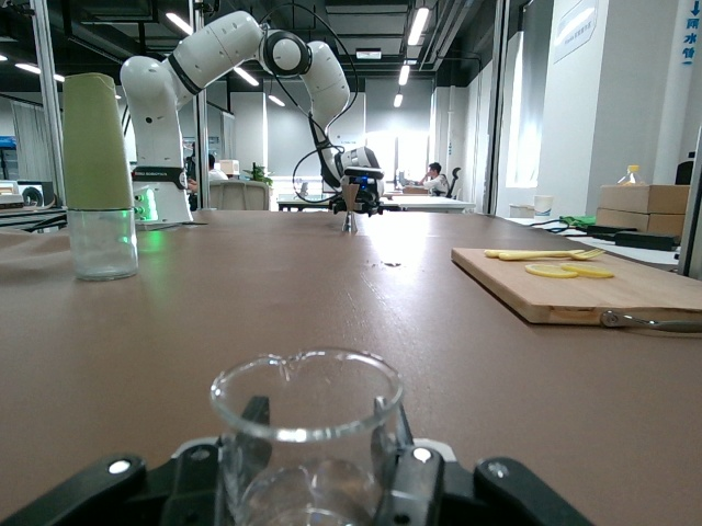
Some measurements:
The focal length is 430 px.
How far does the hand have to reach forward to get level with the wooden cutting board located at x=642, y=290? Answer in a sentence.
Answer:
The axial distance from the jaws to the wooden cutting board located at x=642, y=290 is 25.5 cm.
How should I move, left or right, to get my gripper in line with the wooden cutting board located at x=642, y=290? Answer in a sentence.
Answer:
Relative to my fingers, the wooden cutting board located at x=642, y=290 is on my right.
